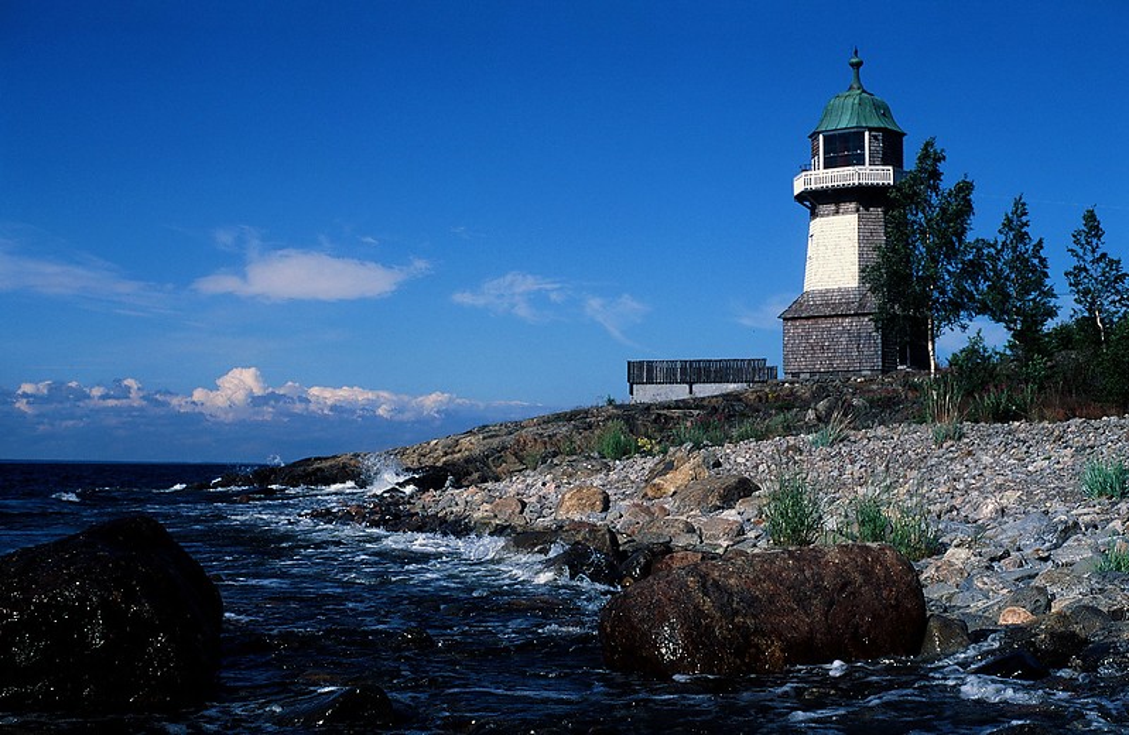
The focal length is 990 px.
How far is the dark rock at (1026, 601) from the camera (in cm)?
688.3
